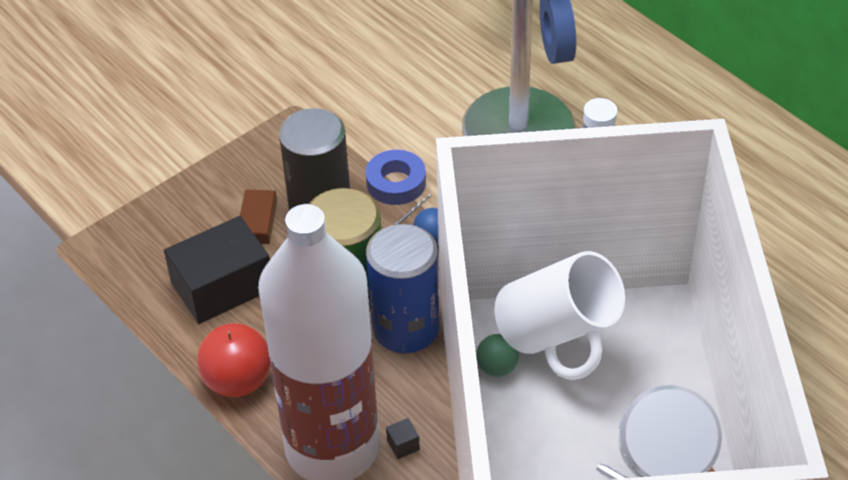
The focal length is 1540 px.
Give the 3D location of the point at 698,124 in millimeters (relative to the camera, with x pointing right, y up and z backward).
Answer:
(246, 104, -1382)

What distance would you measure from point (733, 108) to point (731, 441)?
46.0cm

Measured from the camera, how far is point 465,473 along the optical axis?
4.177 feet

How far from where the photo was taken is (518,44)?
62.43 inches

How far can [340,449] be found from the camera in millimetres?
1359

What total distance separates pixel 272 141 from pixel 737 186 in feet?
1.873

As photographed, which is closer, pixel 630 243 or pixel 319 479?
pixel 319 479

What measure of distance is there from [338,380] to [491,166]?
25.1 centimetres

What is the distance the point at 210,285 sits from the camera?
1.494m

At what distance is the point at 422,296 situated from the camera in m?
1.433

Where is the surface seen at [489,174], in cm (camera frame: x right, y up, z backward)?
(6.0, 6.0, -140.1)

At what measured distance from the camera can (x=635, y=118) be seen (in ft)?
5.590

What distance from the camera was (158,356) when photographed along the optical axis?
1.500m

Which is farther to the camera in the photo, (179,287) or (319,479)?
(179,287)

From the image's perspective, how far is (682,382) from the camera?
4.794 feet

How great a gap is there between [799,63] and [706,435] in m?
0.531

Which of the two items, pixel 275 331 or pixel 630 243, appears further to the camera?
pixel 630 243
